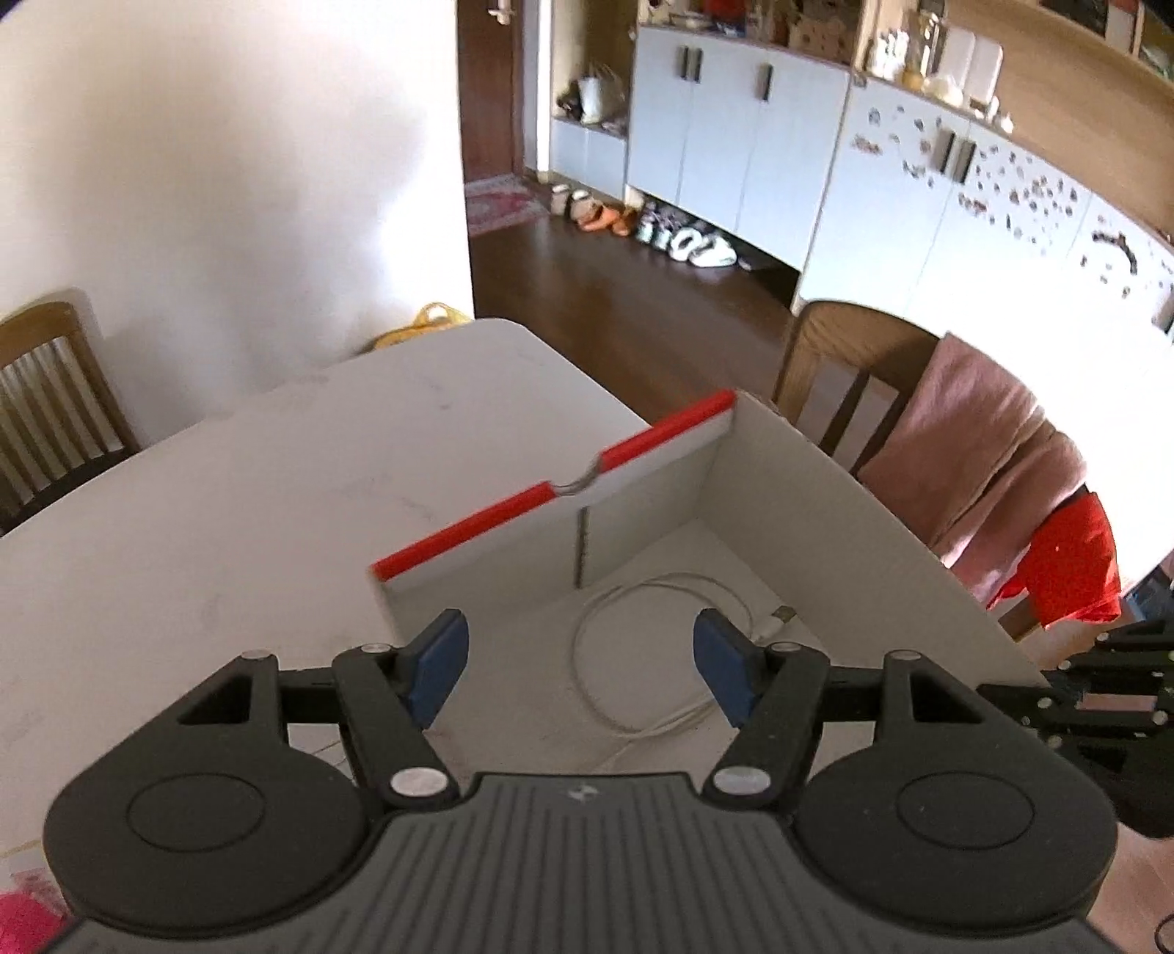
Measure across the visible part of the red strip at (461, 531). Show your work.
Real span ≈ 8.3 cm
Endpoints: (374, 574), (553, 487)
Apparent span = sqrt((553 - 374)^2 + (574 - 487)^2) = 199 px
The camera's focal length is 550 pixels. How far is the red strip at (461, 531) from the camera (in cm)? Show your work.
Distance = focal length * real span / apparent span = 550 * 8.3 / 199 = 22.9 cm
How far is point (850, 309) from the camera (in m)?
0.515
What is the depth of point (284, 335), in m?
1.037
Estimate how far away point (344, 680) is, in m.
0.084
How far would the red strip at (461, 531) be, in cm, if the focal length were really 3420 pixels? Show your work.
Distance = focal length * real span / apparent span = 3420 * 8.3 / 199 = 142.6 cm
